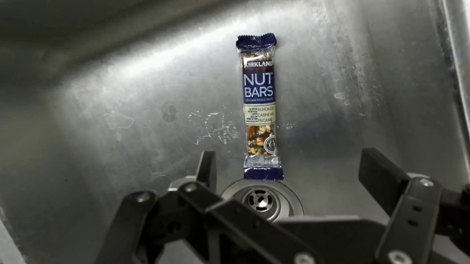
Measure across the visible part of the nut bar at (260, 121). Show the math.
True size ~ 15.9 cm
Edges: (256, 36), (263, 179)
Size in pixels = sqrt((263 - 256)**2 + (179 - 36)**2) = 143 px
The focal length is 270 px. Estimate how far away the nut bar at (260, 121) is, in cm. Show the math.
Depth = focal length * true size / size in pixels = 270 * 15.9 / 143 = 30.0 cm
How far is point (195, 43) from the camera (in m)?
0.299
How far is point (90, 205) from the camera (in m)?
0.327
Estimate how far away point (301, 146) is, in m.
0.314
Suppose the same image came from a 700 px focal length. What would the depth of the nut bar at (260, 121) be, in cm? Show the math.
Depth = focal length * true size / size in pixels = 700 * 15.9 / 143 = 77.8 cm
